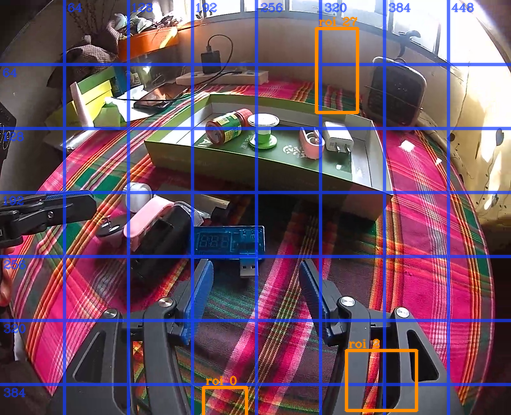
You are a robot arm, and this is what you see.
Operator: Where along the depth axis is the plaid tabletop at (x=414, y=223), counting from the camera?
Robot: ~14.9cm
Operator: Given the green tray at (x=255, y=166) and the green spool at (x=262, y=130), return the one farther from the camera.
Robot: The green spool
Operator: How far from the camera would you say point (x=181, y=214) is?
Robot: ~13.6cm
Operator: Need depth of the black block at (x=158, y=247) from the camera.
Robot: ~12.0cm
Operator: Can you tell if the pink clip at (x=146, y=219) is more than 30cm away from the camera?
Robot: No
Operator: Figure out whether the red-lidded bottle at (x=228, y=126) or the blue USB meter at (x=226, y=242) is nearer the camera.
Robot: The blue USB meter
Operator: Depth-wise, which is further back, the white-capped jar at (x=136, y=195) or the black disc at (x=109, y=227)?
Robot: The white-capped jar
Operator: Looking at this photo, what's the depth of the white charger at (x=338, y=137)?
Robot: ~19.8cm
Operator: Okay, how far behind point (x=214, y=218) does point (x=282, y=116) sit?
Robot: ~10.2cm
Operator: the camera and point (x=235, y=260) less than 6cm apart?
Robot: No
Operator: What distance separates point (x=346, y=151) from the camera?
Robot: ~20.9cm
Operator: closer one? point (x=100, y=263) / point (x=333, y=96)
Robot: Point (x=100, y=263)
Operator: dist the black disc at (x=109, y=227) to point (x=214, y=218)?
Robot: ~9.0cm
